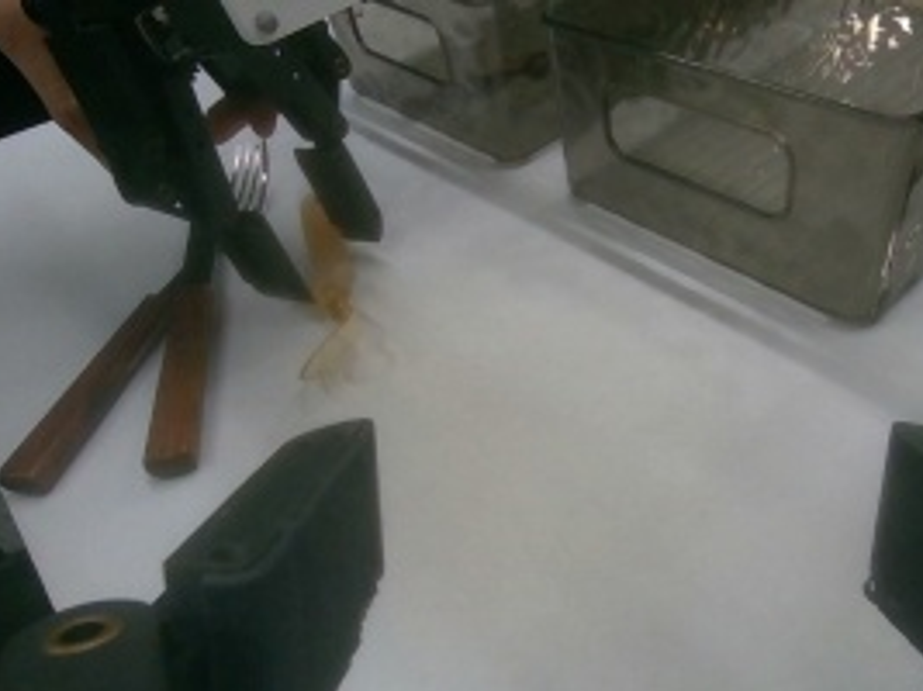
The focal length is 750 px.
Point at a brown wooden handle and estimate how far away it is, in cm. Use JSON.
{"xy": [39, 461], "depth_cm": 25.1}
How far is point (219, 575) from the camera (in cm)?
6.4
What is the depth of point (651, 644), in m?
0.19
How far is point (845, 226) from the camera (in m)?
0.23
